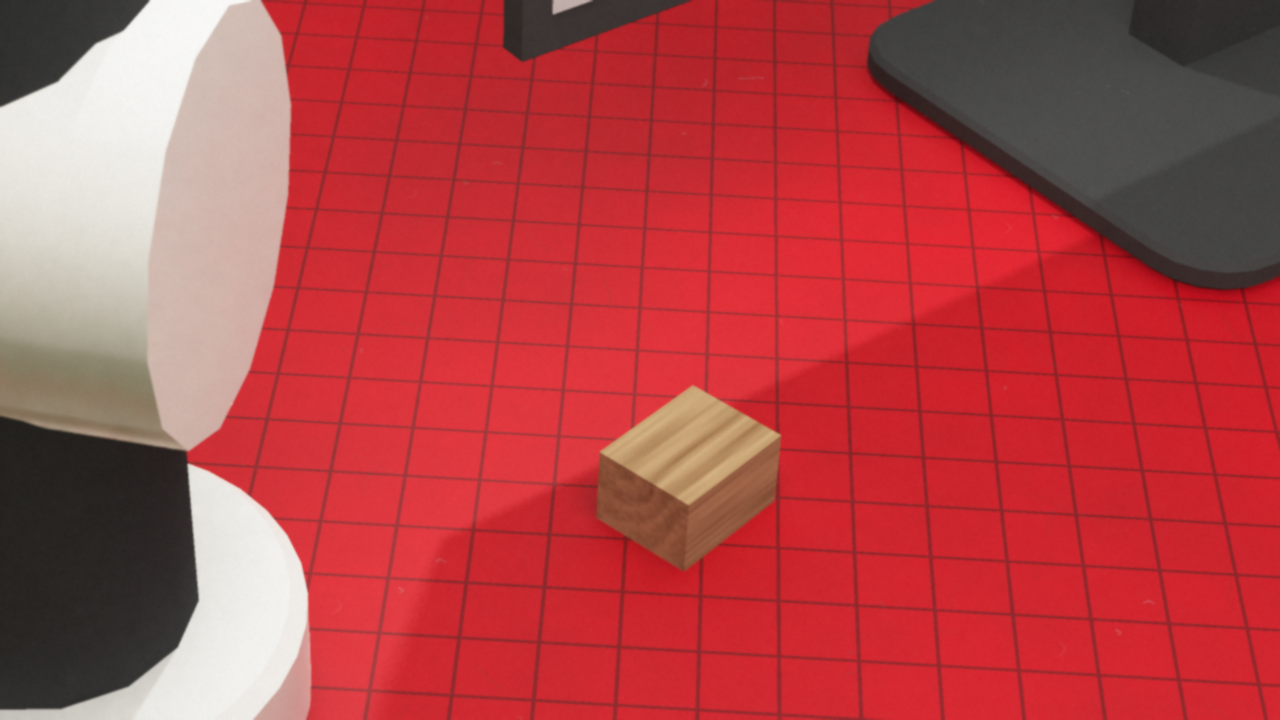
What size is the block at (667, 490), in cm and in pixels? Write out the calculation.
Physical span ≈ 4.6 cm
Endpoints: (617, 530), (756, 422)
Span in pixels = sqrt((756 - 617)^2 + (530 - 422)^2) = 176 px
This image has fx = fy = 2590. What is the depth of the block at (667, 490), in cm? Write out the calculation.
Distance = focal length * physical span / span in pixels = 2590 * 4.6 / 176 = 67.7 cm
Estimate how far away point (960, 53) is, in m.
0.858
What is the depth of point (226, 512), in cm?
62.8
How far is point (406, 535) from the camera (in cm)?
67.6
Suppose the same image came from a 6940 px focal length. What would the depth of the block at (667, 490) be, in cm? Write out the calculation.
Distance = focal length * physical span / span in pixels = 6940 * 4.6 / 176 = 181.4 cm
